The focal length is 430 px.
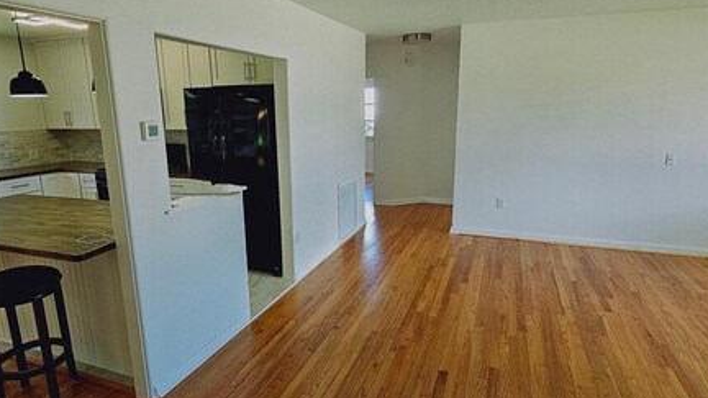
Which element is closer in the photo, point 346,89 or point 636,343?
point 636,343

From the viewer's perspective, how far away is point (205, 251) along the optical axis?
8.79 ft

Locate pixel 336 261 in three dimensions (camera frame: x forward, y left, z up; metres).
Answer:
(4.43, 0.19, -0.64)

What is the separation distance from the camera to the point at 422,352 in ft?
9.09

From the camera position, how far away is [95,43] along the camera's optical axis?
1923 millimetres

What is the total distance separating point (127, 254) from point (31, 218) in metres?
1.02

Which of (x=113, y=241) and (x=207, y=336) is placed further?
(x=207, y=336)

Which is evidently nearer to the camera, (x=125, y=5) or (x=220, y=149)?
(x=125, y=5)

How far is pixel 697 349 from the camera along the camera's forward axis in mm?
2832

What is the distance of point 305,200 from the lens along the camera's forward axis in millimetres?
3939

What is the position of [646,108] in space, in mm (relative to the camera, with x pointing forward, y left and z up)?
(4483, -2903, 897)

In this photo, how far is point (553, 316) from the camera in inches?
129

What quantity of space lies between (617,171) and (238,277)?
158 inches

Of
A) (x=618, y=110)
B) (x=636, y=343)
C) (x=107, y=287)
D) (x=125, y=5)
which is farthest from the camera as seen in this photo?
(x=618, y=110)

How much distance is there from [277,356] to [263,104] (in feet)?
6.69

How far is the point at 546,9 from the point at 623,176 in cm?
192

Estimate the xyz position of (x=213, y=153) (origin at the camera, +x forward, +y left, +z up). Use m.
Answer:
(3.88, 1.29, 0.42)

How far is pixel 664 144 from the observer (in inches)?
177

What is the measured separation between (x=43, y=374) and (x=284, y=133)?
7.48 ft

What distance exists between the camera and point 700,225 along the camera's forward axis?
14.9 ft

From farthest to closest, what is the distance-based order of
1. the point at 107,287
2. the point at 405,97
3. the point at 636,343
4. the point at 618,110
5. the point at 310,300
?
1. the point at 405,97
2. the point at 618,110
3. the point at 310,300
4. the point at 636,343
5. the point at 107,287

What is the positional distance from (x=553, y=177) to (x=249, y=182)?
3309 millimetres

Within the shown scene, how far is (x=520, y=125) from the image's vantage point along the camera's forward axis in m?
4.89
